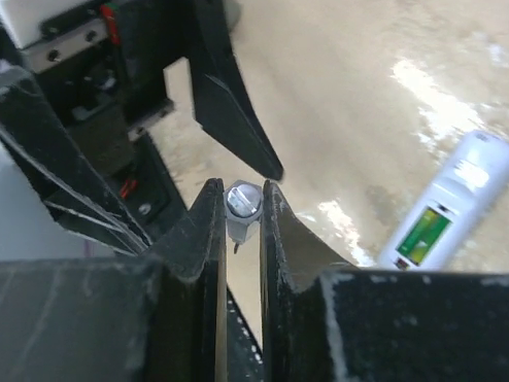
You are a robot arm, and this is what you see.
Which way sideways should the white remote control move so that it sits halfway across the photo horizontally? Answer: left
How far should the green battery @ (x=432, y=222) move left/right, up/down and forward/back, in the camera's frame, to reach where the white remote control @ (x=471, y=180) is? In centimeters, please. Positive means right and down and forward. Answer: +2.6, -3.5, -1.0
